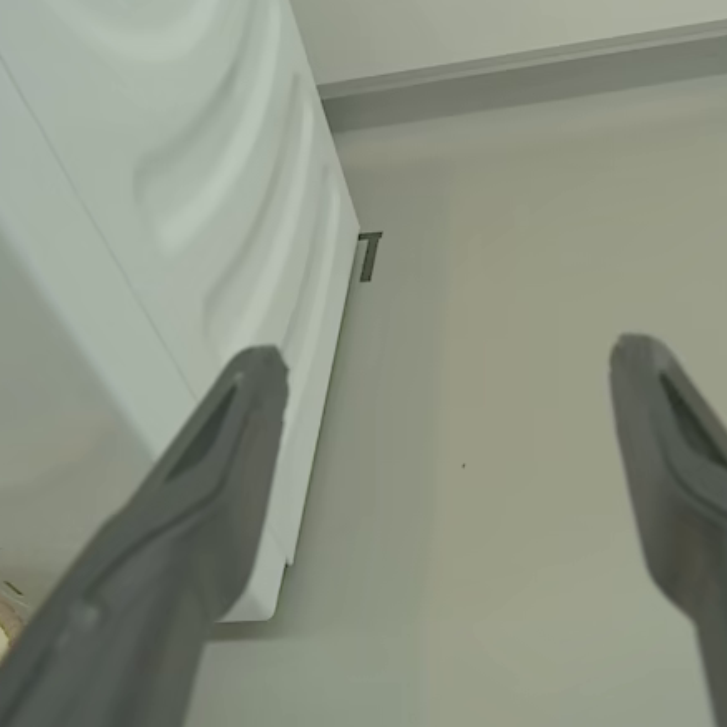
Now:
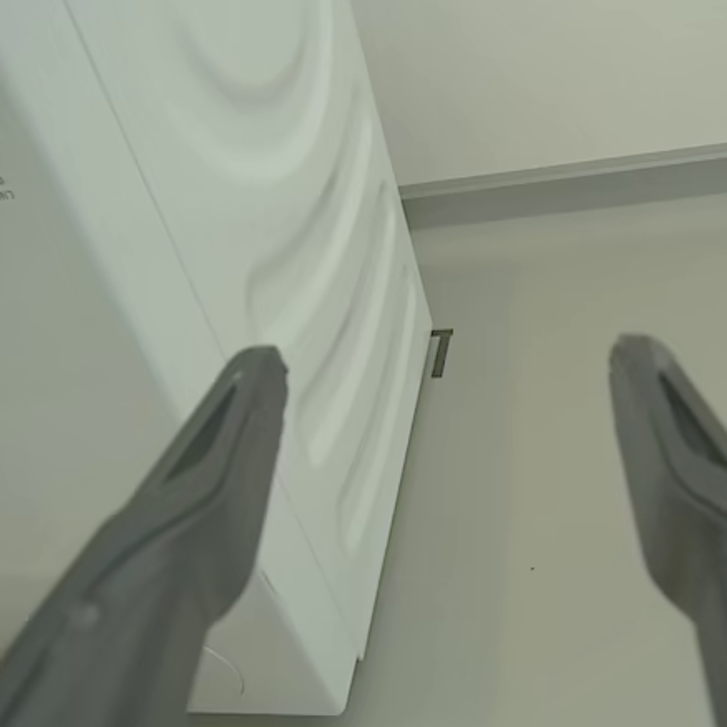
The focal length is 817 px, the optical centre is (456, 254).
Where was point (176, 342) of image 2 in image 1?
[55, 247]
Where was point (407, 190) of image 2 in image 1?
[328, 88]
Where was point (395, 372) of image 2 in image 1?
[319, 275]
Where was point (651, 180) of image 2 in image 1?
[583, 72]
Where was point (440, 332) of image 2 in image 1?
[368, 235]
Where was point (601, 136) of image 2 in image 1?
[530, 25]
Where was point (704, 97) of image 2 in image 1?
out of view
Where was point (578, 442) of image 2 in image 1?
[509, 338]
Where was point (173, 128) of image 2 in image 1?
out of view
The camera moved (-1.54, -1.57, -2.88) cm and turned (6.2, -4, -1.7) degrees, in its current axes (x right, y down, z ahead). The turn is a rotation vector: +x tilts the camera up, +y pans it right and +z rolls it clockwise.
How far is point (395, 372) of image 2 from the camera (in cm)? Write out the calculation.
In image 1: (319, 275)
Lens distortion: small
Corrected for the turn = (319, 275) rotated by (-6.2, 4, 1.7) degrees = (374, 360)
Disparity in x = 374 - 395 = -21 px
Pixels from centre = 374 - 456 = -82 px
Depth = (focal length * move right - pixels from centre * move ahead) / disparity = (817 * (-1.54) - (-82) * (-2.88)) / (-21) = (-1258.18 - 236.16) / (-21) = -1494.34 / (-21) = 71.2 cm
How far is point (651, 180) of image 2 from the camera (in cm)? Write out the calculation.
In image 1: (583, 72)
Lens distortion: small
Corrected for the turn = (583, 72) rotated by (-6.2, 4, 1.7) degrees = (643, 166)
Disparity in y = 166 - 180 = -14 px
Pixels from centre = 166 - 254 = -88 px
Depth = (focal length * move down - pixels from centre * move ahead) / disparity = (817 * (-1.57) - (-88) * (-2.88)) / (-14) = (-1282.69 - 253.44) / (-14) = -1536.13 / (-14) = 109.7 cm
